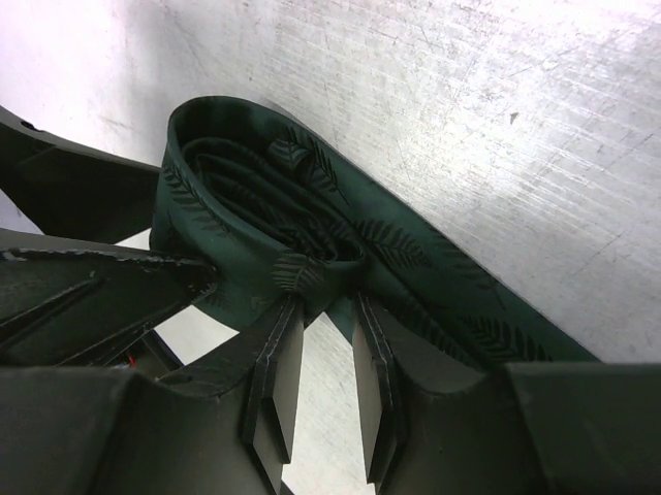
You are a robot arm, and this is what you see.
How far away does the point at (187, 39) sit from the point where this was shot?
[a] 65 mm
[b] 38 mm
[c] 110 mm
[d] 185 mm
[d]
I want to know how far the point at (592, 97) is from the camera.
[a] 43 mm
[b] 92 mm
[b]
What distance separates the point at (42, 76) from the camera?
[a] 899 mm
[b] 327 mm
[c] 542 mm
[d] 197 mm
[b]
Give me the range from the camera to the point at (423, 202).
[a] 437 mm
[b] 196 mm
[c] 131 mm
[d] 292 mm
[c]
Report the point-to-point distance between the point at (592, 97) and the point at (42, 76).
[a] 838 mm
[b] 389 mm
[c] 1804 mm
[b]
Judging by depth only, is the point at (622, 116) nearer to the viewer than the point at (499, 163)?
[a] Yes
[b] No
[a]
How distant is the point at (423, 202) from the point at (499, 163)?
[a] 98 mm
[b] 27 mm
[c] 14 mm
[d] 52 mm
[b]
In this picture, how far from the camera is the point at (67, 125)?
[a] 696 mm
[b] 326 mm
[b]
